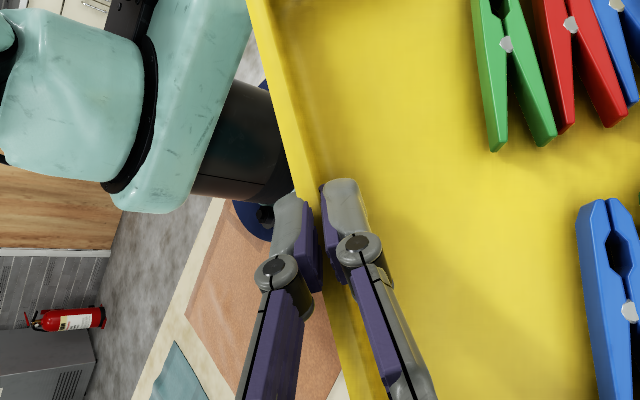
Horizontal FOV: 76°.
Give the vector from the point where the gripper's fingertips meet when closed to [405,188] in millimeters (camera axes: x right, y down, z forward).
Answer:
(31, -14, 21)

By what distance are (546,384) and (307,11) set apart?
0.165 m

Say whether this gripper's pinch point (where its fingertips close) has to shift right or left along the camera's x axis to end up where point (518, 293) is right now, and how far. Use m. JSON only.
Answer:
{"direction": "right", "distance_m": 0.066}

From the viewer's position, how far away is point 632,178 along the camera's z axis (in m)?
0.138

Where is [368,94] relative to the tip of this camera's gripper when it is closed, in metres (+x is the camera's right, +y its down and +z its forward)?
(0.019, -0.051, 0.032)

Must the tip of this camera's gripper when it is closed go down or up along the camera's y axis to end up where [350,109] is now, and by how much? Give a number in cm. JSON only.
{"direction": "up", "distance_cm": 4.5}

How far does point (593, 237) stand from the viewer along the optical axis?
0.124 metres

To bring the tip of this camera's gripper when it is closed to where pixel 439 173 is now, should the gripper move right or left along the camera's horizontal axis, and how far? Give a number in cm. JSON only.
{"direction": "right", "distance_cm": 4.3}

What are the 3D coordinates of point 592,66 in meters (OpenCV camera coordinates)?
(0.092, -0.045, 0.137)

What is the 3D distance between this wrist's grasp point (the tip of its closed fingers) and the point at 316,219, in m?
0.004

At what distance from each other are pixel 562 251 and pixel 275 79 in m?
0.114

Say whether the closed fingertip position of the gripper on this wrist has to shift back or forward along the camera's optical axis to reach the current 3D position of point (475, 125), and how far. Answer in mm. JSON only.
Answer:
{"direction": "forward", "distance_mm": 22}

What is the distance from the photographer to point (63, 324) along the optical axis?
2855mm

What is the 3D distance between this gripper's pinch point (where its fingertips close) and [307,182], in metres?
0.017

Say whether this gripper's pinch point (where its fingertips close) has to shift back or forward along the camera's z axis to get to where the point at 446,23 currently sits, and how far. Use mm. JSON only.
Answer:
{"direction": "forward", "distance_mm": 33}

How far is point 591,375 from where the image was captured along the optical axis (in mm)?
127

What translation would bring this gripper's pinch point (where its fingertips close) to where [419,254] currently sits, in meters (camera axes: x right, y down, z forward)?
(0.035, 0.010, 0.015)

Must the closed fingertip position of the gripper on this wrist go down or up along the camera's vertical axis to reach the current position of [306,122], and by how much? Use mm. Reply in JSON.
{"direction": "up", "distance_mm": 40}

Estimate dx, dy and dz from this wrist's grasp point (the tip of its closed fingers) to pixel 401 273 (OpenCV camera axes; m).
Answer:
(0.028, 0.016, 0.015)

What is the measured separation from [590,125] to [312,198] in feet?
0.334
